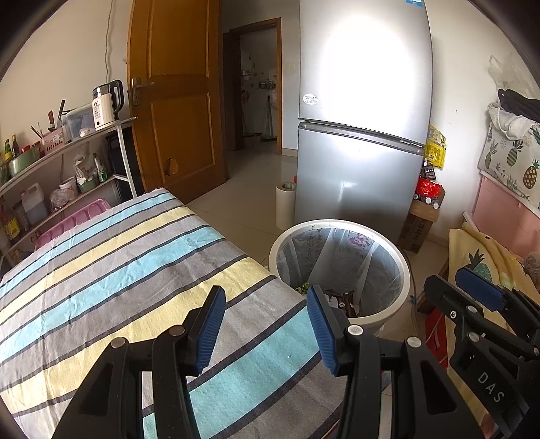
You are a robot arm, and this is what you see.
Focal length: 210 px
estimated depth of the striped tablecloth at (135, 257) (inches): 11
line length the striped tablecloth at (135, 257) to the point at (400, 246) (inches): 49
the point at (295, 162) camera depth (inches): 92
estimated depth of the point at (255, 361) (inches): 6
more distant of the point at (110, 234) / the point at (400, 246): point at (400, 246)
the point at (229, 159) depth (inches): 96
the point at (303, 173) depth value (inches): 32
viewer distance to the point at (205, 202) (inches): 59
